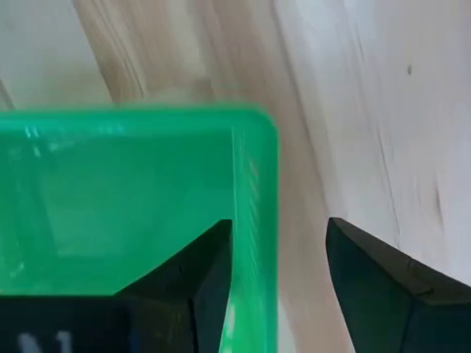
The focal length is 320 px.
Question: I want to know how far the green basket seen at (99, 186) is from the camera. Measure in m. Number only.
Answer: 0.148

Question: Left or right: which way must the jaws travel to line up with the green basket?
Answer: left

